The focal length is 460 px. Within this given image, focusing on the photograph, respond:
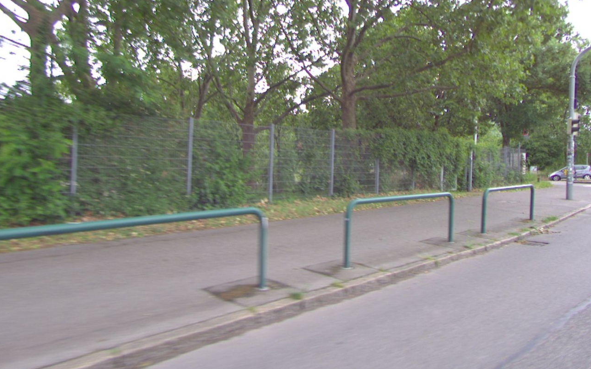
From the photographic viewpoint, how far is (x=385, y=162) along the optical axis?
15709 mm

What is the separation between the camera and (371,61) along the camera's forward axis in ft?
58.1

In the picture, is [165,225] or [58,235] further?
[165,225]

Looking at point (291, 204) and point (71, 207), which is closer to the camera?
point (71, 207)

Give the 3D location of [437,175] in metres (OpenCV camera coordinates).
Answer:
(5.42, -0.37, 17.91)

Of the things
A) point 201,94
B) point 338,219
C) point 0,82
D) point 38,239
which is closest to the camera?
point 38,239

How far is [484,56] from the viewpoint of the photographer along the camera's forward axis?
53.1 ft

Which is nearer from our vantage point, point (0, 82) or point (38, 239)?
point (38, 239)

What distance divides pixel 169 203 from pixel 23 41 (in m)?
3.94

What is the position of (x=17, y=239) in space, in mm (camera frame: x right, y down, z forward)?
(-4104, 783, 6553)

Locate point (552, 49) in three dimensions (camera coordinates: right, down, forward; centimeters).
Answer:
(1303, -663, 2380)

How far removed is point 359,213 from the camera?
1088 cm

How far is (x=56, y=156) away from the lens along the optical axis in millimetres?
7914

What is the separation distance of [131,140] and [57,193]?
185 cm

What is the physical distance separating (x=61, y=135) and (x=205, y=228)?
313cm

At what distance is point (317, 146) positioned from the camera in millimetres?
12680

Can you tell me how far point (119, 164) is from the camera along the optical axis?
871 centimetres

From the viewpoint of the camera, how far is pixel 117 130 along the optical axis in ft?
28.4

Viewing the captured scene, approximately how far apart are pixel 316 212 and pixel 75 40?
20.4 ft

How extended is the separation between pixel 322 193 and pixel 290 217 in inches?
200

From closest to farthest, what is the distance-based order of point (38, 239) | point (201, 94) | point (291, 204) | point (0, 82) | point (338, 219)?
point (38, 239)
point (0, 82)
point (338, 219)
point (291, 204)
point (201, 94)

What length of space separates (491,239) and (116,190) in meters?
7.00

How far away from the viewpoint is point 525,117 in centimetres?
2605
